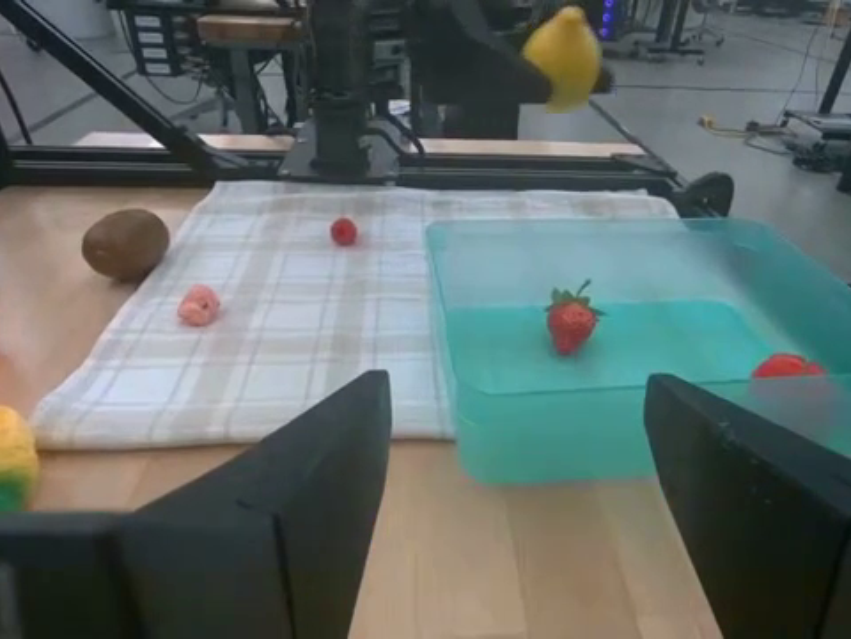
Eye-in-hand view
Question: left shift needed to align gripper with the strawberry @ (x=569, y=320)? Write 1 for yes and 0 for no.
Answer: 0

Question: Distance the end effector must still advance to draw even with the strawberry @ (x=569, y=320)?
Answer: 26.1 centimeters ahead.

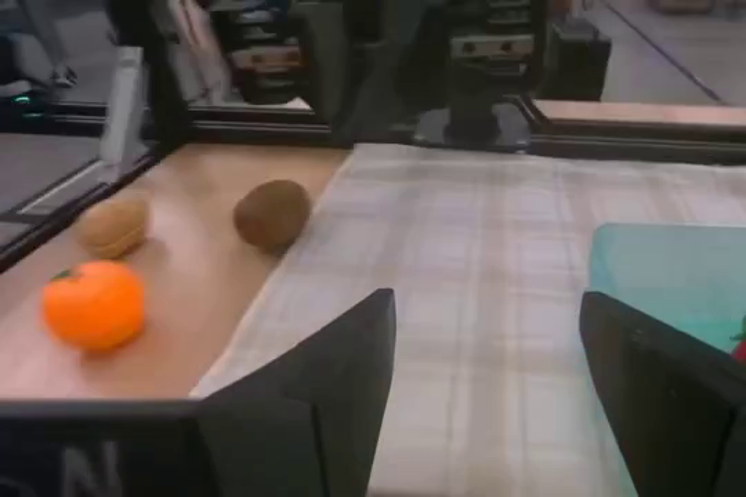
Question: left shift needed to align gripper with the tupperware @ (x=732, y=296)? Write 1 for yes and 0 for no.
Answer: 0

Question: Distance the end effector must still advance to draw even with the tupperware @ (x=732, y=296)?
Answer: 16.1 centimeters ahead.

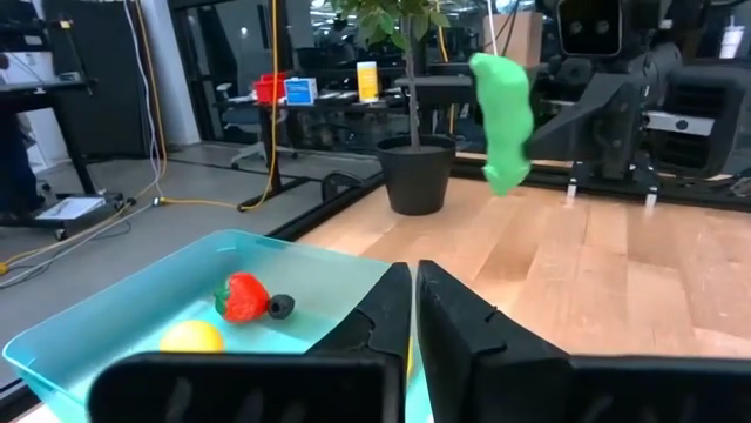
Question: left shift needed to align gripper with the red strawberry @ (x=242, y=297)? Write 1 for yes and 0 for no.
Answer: 1

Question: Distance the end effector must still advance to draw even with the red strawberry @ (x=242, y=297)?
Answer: 19.1 centimeters ahead.

